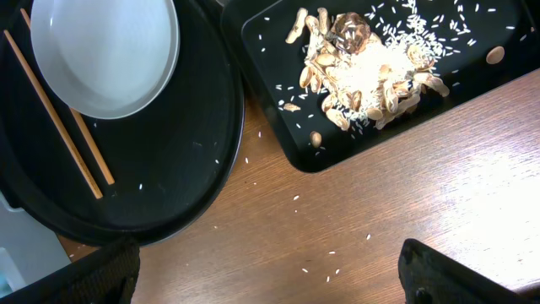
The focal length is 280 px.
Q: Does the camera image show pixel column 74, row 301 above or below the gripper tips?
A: below
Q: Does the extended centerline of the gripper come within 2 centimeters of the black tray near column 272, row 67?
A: nope
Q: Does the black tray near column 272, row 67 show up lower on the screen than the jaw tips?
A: nope
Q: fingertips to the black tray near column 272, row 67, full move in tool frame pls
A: right 0.4 centimeters, up 3.0 centimeters, forward 23.9 centimeters
